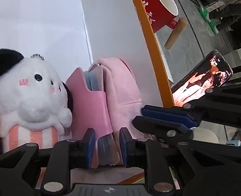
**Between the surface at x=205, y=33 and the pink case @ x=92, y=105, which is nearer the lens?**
The pink case @ x=92, y=105.

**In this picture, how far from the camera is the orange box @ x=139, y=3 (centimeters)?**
16.2 cm.

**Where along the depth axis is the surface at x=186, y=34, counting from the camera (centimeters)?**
159.5 cm.

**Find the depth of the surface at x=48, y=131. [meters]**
0.125 m.

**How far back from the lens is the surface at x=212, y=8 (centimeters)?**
227.5 cm.

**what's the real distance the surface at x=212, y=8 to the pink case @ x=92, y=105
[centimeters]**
286.5 cm.

